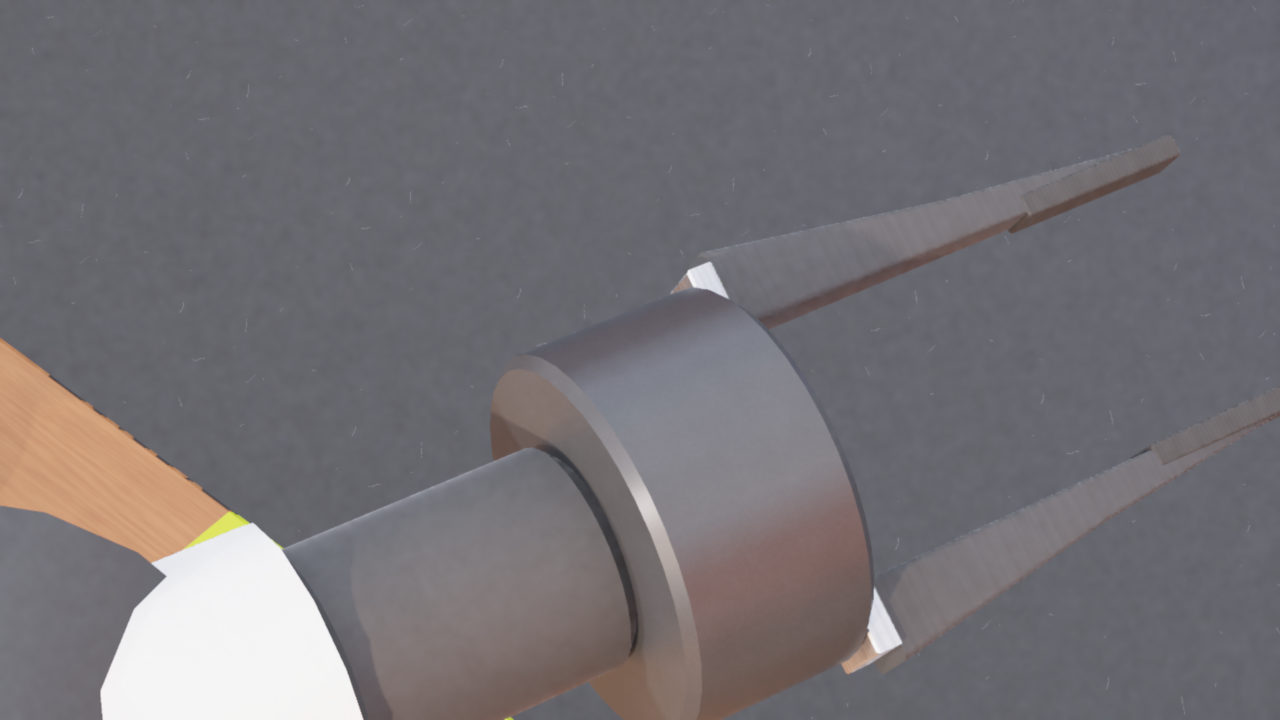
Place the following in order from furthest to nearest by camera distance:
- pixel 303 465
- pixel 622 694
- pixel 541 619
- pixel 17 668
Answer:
pixel 303 465, pixel 622 694, pixel 541 619, pixel 17 668

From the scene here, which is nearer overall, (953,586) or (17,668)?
(17,668)

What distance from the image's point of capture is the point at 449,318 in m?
1.853

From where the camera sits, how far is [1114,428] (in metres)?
1.809

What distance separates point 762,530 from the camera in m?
0.530

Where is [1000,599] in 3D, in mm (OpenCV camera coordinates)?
(218, 145, 1718)

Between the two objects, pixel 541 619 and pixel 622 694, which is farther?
pixel 622 694

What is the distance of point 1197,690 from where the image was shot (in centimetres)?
167.9

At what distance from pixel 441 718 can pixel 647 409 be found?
6.9 centimetres

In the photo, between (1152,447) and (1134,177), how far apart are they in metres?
0.063

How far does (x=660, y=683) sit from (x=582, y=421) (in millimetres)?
55

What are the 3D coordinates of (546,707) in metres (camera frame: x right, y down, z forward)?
(-0.054, 0.202, 1.658)

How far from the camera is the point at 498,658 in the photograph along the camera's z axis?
1.738 ft

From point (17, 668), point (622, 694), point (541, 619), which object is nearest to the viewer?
point (17, 668)

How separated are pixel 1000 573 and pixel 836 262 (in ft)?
0.237

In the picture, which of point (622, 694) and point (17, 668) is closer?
point (17, 668)

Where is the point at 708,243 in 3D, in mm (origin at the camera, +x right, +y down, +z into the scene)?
(46, -78, 1904)

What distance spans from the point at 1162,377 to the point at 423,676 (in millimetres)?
1369

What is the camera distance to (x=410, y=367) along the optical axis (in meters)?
1.825

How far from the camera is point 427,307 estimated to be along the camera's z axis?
1.859 m

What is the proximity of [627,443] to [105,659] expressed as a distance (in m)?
0.103

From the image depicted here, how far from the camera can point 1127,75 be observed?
6.635 feet

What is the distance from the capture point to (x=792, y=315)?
0.590 meters
